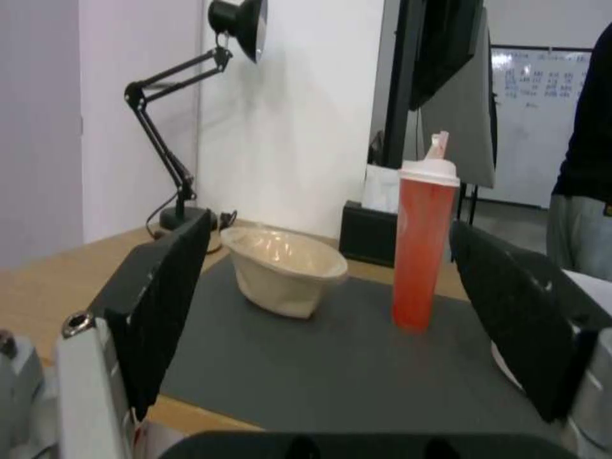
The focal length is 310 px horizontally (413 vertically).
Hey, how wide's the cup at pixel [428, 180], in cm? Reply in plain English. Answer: Something like 6.6cm.
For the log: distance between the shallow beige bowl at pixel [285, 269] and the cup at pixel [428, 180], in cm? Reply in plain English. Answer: Somewhere around 21.2cm.
